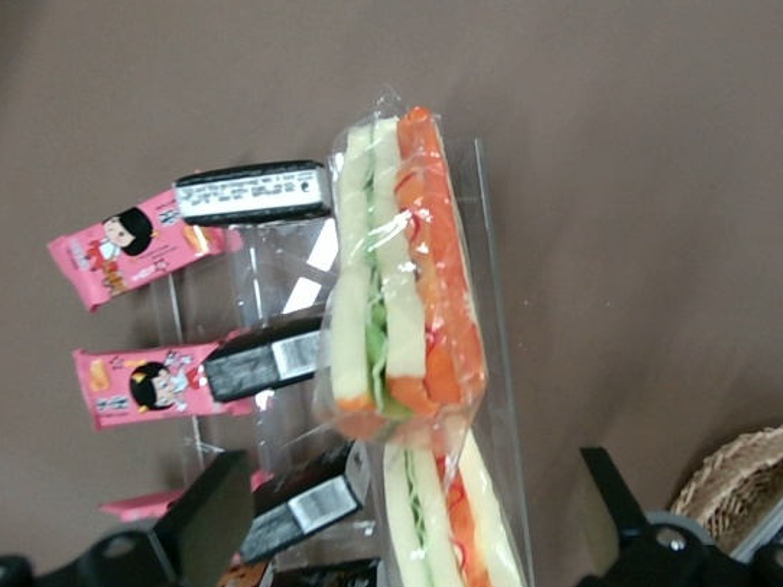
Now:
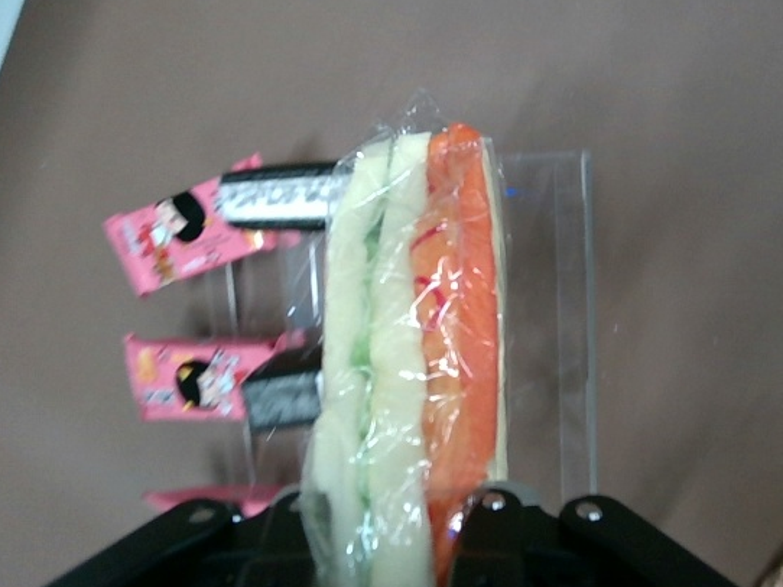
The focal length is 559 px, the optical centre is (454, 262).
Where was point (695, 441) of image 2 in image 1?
[602, 393]
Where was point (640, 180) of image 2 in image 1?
[533, 174]
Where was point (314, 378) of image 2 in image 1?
[270, 346]
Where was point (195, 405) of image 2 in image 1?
[150, 407]
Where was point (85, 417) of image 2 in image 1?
[29, 445]
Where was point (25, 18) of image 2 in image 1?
out of view
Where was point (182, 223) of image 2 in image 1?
[130, 237]
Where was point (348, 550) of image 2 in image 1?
on the gripper
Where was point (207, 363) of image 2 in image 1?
[161, 364]
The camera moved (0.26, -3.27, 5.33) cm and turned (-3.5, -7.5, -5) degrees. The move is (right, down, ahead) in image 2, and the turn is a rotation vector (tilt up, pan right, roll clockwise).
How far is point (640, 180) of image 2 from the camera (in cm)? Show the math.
Same point in image 1: (533, 174)
Lens distortion: small
With the camera's turn undone = (533, 174) rotated by (3.5, 7.5, 5) degrees = (620, 146)
Disparity in y = 146 - 180 = -34 px
Pixels from centre = 146 - 262 = -116 px
Depth = (focal length * move down - pixels from centre * move ahead) / disparity = (559 * (-3.27) - (-116) * 5.33) / (-34) = (-1827.93 - (-618.28)) / (-34) = -1209.65 / (-34) = 35.6 cm
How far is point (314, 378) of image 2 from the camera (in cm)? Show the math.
Same point in image 1: (270, 346)
Lens distortion: small
With the camera's turn undone = (270, 346) rotated by (3.5, 7.5, 5) degrees = (344, 297)
Disparity in y = 297 - 378 = -81 px
Pixels from centre = 297 - 262 = 35 px
Depth = (focal length * move down - pixels from centre * move ahead) / disparity = (559 * (-3.27) - 35 * 5.33) / (-81) = (-1827.93 - 186.55) / (-81) = -2014.48 / (-81) = 24.9 cm
